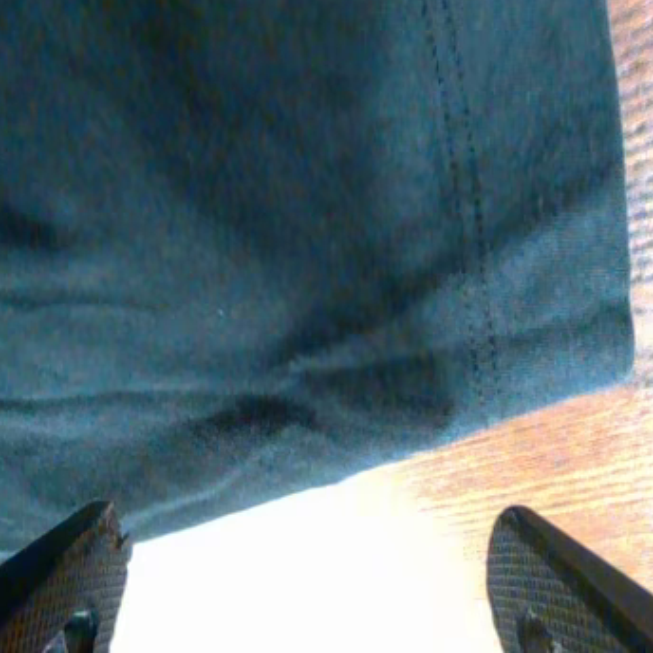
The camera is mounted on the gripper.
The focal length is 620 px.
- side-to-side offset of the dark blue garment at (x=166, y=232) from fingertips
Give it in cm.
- It comes to 2.8 cm left.
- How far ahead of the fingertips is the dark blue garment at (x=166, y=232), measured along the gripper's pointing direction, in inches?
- The dark blue garment at (x=166, y=232): 1.8 in.
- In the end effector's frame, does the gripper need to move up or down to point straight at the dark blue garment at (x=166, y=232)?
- Move the gripper up.
